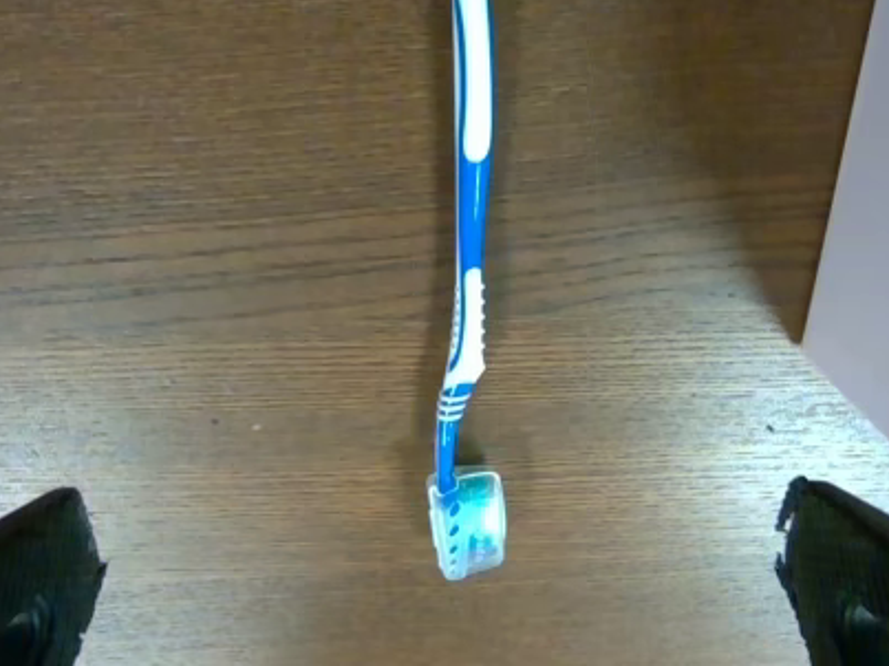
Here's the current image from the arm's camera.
Is my end effector aligned on the blue toothbrush inside 4 cm?
No
Along the approach direction, how far is the blue toothbrush past the fingertips in cm?
10.8 cm
